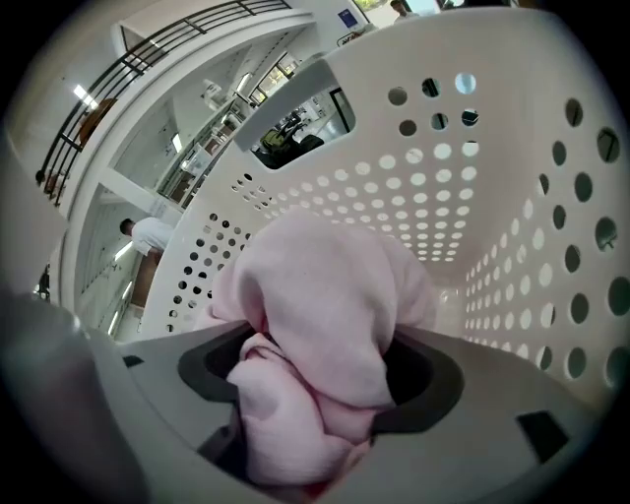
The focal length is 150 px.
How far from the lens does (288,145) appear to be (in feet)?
3.925

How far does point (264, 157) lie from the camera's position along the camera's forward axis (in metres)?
1.409

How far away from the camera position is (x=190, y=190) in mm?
1710

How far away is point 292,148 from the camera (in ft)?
4.060

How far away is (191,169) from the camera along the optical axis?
1678 millimetres
